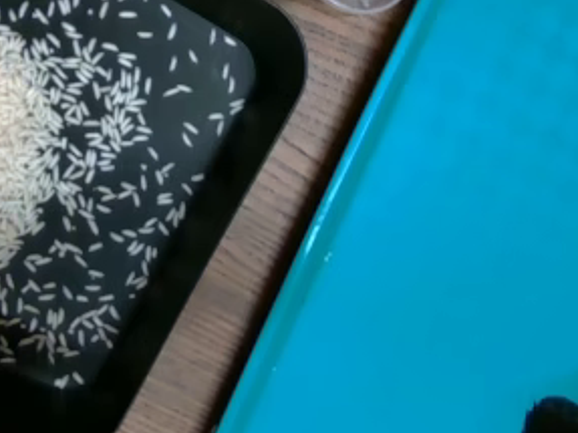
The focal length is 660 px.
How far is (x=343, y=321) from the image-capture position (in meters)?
0.297

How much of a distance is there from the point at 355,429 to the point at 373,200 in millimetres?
106

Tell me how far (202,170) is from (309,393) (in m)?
0.112

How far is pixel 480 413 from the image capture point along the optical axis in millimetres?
321

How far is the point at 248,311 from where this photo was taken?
28.7 centimetres

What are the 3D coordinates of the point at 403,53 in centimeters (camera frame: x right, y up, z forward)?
(4.6, 6.7, 27.4)

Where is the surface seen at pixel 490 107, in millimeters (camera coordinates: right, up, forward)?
(87, 48, 297)

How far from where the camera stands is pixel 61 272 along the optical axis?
26.1cm

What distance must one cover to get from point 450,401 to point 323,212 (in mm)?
113

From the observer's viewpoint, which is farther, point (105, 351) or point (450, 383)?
point (450, 383)

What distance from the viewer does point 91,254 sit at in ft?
0.862

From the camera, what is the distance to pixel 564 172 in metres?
0.311

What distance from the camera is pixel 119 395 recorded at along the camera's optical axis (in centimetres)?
25.7

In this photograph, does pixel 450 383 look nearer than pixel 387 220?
No

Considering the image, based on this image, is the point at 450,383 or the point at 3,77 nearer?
the point at 3,77

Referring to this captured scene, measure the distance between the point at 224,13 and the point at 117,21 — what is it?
0.042m

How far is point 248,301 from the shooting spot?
287 millimetres

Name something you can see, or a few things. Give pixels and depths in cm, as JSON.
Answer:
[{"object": "black tray", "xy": [194, 51], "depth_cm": 26.0}]
